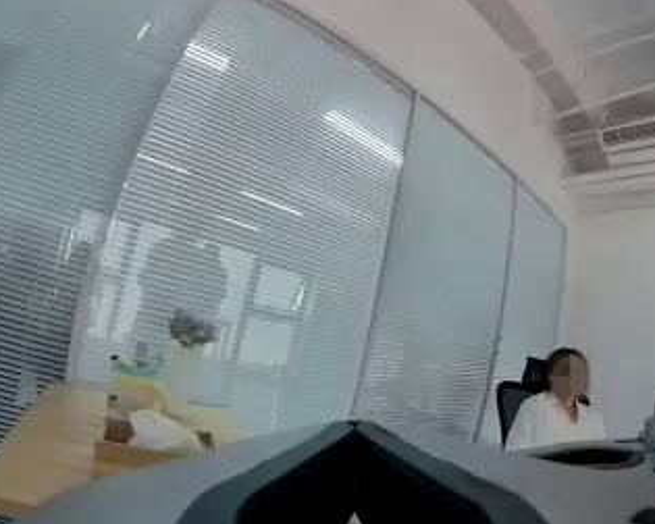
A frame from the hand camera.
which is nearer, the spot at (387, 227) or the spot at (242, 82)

the spot at (242, 82)

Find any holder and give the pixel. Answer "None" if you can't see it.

(127, 454)

